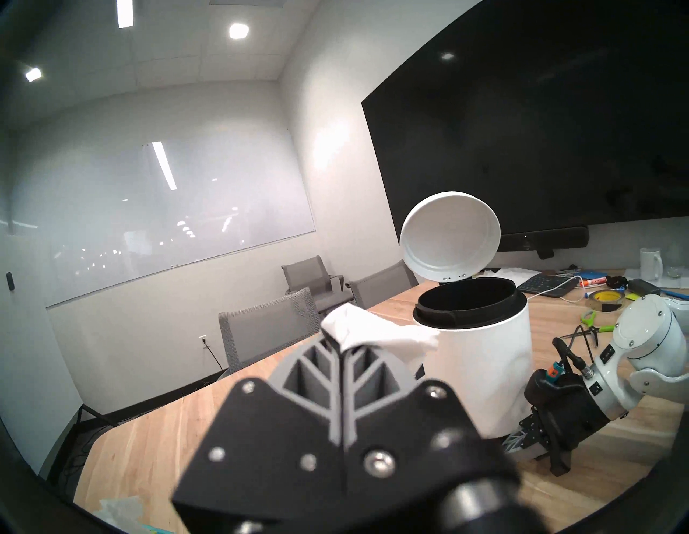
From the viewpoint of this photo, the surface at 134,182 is 2.16 m away.
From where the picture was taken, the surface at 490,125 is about 0.97 m away.
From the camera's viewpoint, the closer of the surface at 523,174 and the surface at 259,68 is the surface at 523,174.
